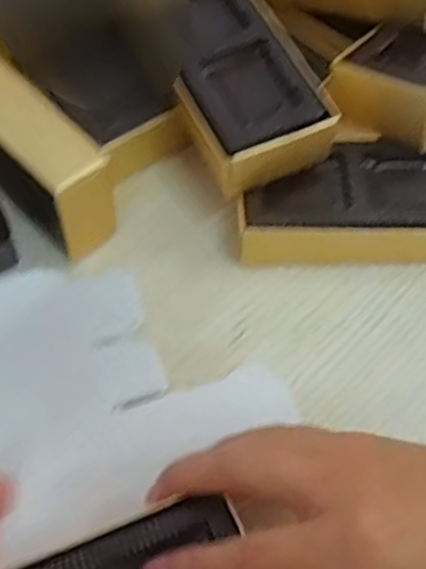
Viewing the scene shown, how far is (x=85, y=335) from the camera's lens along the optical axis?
307mm

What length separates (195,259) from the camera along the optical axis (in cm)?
36.4

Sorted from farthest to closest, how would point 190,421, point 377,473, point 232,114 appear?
point 232,114
point 190,421
point 377,473

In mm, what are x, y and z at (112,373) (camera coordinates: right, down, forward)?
(-43, 38, 300)

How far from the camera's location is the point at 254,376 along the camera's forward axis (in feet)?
0.959

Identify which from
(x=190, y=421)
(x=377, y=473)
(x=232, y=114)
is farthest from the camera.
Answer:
(x=232, y=114)

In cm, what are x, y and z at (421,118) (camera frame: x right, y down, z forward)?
(9.8, -7.7, 33.3)

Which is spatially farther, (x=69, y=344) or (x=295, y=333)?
(x=295, y=333)

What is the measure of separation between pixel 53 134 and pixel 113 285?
0.075 metres

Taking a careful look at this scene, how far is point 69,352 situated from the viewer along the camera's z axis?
0.305m

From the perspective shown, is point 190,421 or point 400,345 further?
point 400,345

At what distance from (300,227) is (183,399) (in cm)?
10.0

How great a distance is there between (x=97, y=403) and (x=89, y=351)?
0.023 metres

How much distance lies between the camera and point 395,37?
369 millimetres

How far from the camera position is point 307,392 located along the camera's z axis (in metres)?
0.327

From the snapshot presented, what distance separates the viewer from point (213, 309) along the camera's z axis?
352 mm

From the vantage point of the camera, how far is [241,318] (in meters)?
0.341

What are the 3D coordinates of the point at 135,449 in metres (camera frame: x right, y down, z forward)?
(-0.031, 0.066, 0.281)

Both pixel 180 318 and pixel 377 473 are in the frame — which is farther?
pixel 180 318

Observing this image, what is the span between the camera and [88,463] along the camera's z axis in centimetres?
28.1

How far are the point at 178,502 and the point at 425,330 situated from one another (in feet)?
0.533

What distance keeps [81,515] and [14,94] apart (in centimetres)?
19.4
